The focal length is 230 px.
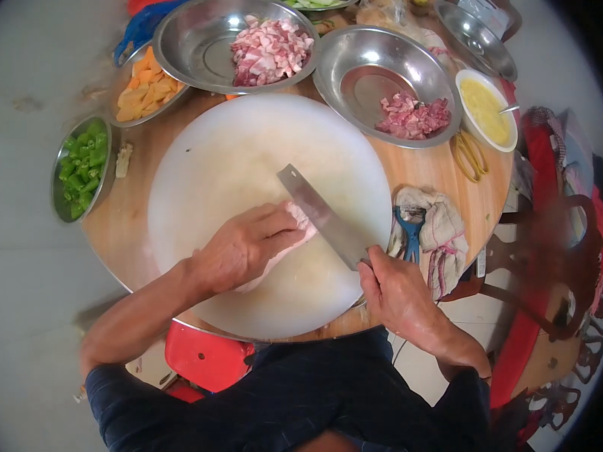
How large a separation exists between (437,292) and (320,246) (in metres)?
0.251

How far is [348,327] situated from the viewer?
38.0 centimetres

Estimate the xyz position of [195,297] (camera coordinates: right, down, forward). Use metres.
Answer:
(-0.129, 0.089, 0.255)

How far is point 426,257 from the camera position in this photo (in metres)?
0.383

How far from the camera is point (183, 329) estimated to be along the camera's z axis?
0.648m

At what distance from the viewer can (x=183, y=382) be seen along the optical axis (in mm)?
878

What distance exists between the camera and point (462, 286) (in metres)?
0.708

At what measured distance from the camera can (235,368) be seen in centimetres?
65.6

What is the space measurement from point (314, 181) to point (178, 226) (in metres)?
0.242

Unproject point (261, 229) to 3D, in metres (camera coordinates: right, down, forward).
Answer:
(-0.047, 0.004, 0.270)

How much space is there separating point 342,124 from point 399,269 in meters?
0.254

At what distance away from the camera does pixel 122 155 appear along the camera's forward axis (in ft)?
1.221

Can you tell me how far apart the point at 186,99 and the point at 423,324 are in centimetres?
59.6

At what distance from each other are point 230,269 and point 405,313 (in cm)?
21.2

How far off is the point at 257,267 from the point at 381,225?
20.5cm

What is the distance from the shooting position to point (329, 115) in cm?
36.8

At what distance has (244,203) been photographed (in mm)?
363

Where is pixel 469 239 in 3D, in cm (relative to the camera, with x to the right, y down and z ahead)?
(34.3, 2.5, 37.9)
